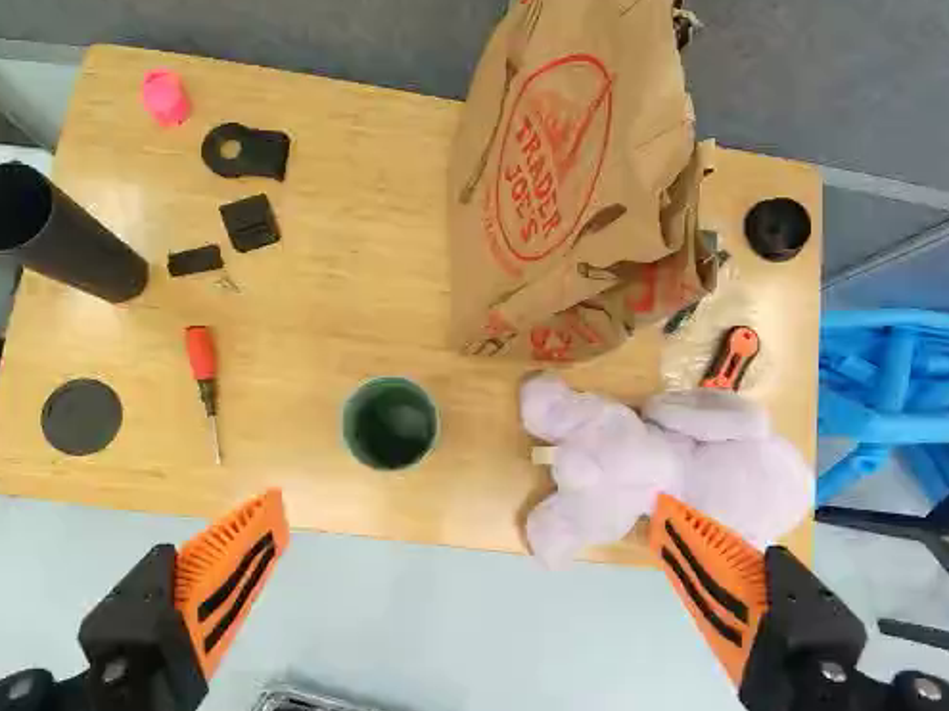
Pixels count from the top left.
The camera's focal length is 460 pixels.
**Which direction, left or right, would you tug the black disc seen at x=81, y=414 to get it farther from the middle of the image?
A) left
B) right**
A

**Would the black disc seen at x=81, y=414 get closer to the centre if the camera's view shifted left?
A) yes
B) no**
A

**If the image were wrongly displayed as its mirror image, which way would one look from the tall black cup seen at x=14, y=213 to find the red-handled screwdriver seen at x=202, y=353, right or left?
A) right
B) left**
B

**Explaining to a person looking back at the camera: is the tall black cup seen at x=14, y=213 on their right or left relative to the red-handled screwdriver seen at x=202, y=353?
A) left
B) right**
B

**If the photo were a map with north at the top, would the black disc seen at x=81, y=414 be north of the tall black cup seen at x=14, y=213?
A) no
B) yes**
A

